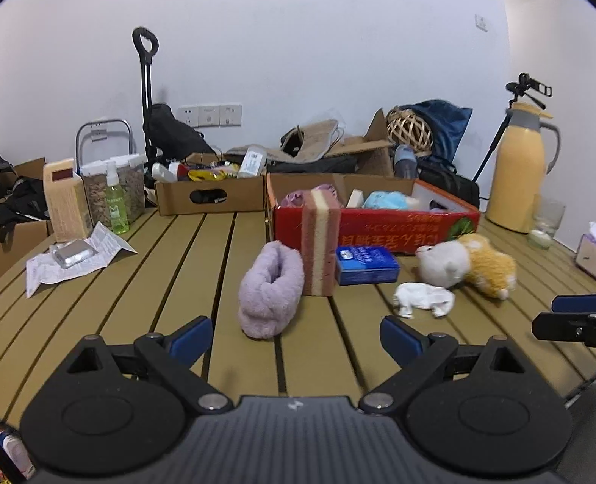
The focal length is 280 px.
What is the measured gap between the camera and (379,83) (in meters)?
1.006

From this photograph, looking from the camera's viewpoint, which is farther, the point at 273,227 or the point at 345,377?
the point at 273,227

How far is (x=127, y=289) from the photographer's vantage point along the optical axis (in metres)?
0.282

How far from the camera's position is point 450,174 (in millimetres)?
650

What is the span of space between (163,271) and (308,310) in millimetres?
188

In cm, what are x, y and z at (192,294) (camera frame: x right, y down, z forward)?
(-11.3, 5.6, 28.5)

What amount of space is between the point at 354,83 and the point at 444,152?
0.448 m

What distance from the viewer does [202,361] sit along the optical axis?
0.665 ft

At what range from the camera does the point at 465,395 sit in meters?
0.053

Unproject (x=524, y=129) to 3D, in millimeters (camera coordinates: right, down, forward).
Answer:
(517, -261, 452)

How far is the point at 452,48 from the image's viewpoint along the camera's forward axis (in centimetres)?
94.8

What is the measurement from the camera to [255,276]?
22.0cm

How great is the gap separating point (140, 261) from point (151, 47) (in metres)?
0.868

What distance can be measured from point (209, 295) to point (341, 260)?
150 mm

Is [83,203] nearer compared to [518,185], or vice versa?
[83,203]

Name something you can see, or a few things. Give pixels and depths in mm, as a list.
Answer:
- lilac fuzzy slipper (271, 289): 212 mm
- green bottle (117, 203): 411 mm
- red box (376, 228): 360 mm
- blue packet (366, 260): 314 mm
- crumpled white cloth (423, 298): 269 mm
- white-and-yellow plush toy (466, 262): 296 mm

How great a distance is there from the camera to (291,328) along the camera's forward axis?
247 millimetres

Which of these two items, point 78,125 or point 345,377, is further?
point 78,125
